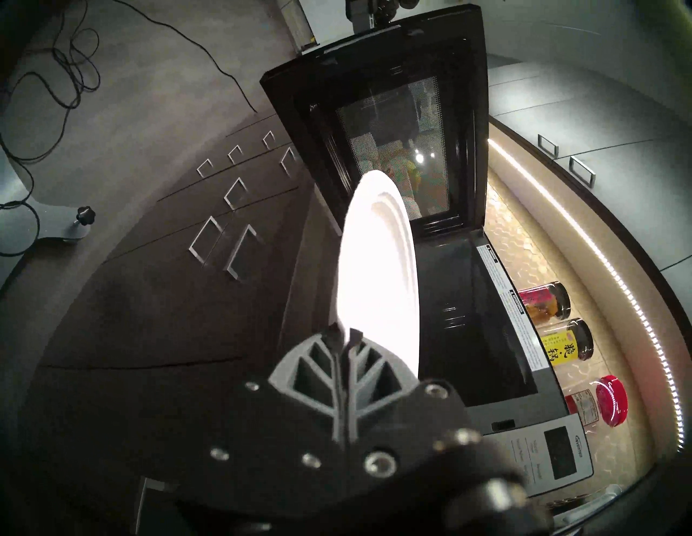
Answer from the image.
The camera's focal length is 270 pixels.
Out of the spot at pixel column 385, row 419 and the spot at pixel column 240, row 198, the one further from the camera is the spot at pixel column 240, row 198.
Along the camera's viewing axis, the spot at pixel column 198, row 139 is 139.3 cm out.
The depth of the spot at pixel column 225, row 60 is 181.6 cm.
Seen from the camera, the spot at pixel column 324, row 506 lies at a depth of 4.2 cm.
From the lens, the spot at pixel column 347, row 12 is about 30.5 cm away.
